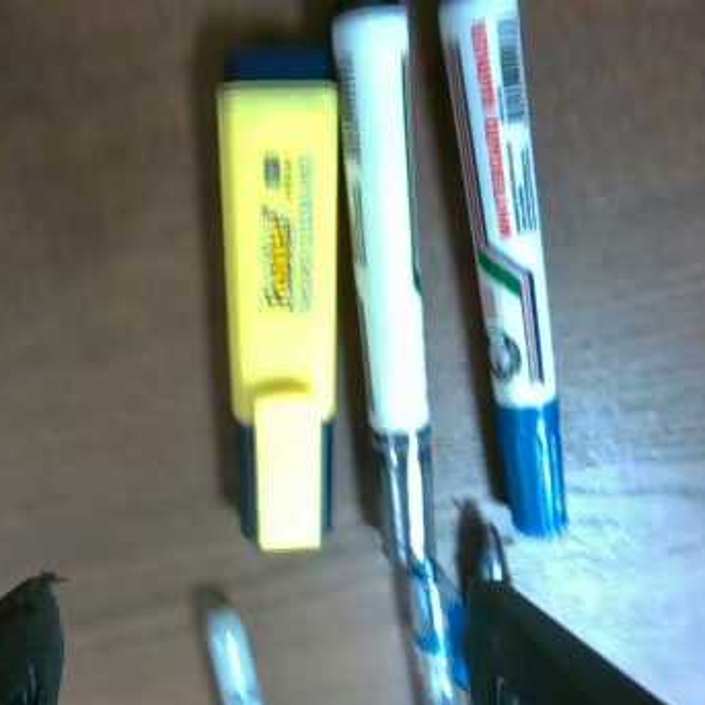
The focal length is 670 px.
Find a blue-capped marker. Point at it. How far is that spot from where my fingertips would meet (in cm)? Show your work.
Where the fingertips would meet: at (266, 612), depth ≈ 9.5 cm
Blue-capped marker: at (490, 122), depth ≈ 14.3 cm
Forward = object depth - fingertip depth = 14.3 - 9.5 = 4.8 cm
Right of the fingertips ≈ 4.8 cm
Down from the fingertips ≈ -8.8 cm
Total distance = sqrt(forward^2 + right^2 + down^2) = sqrt(4.8^2 + 4.8^2 + (-8.8)^2) = 11.1 cm
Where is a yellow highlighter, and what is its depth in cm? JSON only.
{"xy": [280, 91], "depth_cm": 13.9}
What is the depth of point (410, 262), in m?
0.152
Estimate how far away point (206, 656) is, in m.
0.196
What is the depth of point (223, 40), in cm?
14.8
